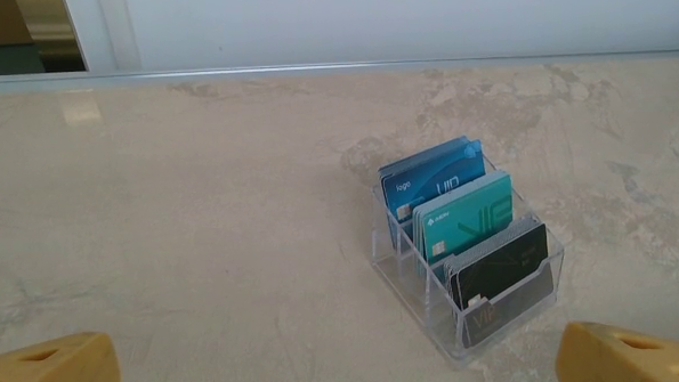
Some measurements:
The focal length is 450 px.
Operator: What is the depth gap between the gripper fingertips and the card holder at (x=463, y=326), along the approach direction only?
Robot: About 5.6 in.
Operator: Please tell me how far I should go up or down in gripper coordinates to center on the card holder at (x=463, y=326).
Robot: You'd move 5.1 in down.
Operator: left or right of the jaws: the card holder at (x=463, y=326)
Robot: Right for the card holder at (x=463, y=326).
